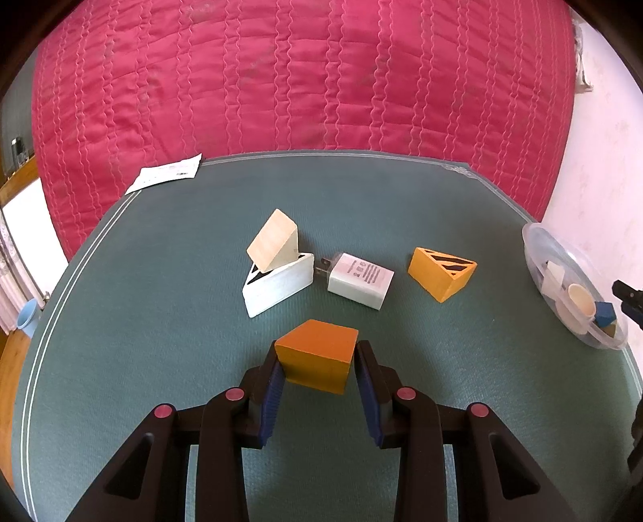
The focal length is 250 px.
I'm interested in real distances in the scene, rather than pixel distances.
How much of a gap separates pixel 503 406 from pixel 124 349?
28.1 centimetres

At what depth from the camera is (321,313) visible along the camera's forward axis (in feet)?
0.576

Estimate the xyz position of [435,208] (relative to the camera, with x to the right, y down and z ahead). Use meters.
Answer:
(0.161, -0.078, 0.321)

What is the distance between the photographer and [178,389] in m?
0.121

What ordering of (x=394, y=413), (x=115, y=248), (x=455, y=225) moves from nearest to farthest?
(x=394, y=413)
(x=115, y=248)
(x=455, y=225)

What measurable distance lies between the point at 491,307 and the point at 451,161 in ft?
1.624

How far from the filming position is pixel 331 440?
0.354 ft

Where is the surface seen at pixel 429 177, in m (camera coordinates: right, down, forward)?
(0.201, -0.162, 0.420)

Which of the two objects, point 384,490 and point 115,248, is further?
point 115,248

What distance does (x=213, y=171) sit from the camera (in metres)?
0.388

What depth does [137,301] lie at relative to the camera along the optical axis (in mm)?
171

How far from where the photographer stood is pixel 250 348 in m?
0.150

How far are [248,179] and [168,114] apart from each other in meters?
0.277

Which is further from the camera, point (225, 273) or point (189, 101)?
point (189, 101)

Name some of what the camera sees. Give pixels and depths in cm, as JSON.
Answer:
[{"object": "green mat", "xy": [160, 321], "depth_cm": 15.9}, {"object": "orange black-striped wedge", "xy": [442, 273], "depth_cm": 17.5}, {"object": "white hollow wedge", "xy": [278, 283], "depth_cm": 16.7}, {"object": "pale wooden wedge", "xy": [273, 240], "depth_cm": 16.2}, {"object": "white plug charger", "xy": [359, 278], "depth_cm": 17.3}, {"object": "plain orange wooden block", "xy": [317, 359], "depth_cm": 9.5}]

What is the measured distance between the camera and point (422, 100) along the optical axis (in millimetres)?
440

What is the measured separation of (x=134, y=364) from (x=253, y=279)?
11.1cm

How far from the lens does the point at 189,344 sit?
14.7cm
